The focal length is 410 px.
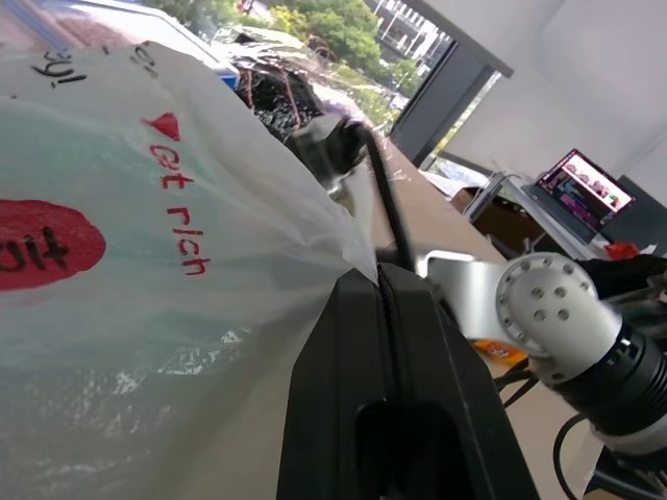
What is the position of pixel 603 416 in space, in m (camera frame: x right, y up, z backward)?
(0.151, -0.091, -0.227)

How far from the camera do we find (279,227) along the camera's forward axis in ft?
0.355

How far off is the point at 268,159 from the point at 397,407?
0.080m

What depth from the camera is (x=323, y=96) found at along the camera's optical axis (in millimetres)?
608

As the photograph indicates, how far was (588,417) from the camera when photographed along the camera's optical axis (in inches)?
9.29

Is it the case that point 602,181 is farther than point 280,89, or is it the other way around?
point 602,181

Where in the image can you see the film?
[156, 229]

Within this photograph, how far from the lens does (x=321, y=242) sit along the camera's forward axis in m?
0.103

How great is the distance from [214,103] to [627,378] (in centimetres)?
23.8

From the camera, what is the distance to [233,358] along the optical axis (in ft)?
0.302

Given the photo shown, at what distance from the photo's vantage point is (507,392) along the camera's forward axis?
0.393 meters

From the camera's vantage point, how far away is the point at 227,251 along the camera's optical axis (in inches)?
4.13

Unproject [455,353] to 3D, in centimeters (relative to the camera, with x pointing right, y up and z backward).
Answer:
(2.0, -1.6, -6.5)

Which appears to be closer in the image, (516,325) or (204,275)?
(204,275)

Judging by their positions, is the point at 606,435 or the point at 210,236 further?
the point at 606,435

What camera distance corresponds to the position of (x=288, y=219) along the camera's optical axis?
109 millimetres

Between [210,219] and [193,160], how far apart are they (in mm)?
20
